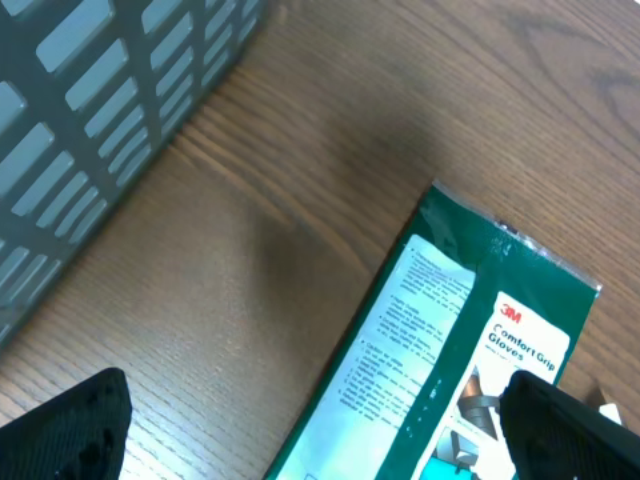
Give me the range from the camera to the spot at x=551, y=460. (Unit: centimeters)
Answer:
Maybe 8.0 cm.
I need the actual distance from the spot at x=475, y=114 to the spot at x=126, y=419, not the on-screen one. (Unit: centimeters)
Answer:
They're about 31.9 cm apart.
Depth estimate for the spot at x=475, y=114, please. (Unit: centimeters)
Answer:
The camera is 33.4 cm from the spot at x=475, y=114.
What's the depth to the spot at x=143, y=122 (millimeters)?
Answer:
Estimated at 194 mm.
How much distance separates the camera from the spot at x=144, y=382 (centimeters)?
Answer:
It's 25.0 cm away.
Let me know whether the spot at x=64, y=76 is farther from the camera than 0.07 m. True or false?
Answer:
True.
